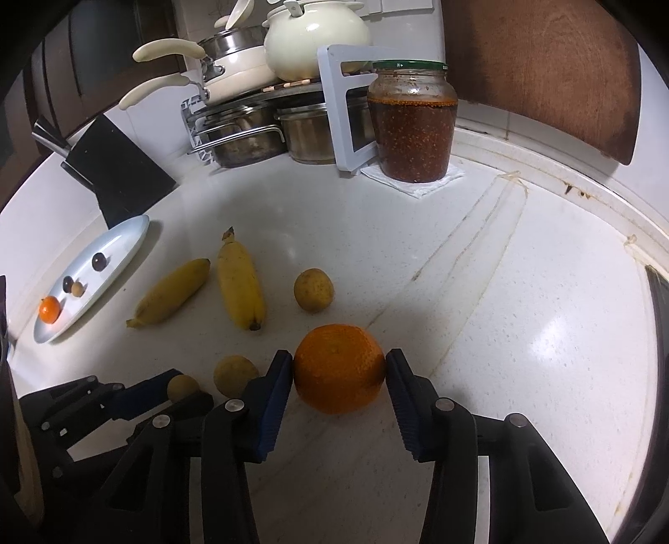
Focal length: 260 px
(1) quick check: the white speckled counter at pixel <481, 334> or the jar at pixel <412, 125> closer to cam? Answer in JSON.
Solution: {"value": "white speckled counter"}
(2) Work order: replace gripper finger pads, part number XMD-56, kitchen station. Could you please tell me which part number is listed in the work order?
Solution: XMD-56
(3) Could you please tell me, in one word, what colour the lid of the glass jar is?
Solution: Green
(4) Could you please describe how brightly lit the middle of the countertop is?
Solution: Fairly brightly lit
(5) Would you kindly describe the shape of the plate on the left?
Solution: The plate looks oval from this angle.
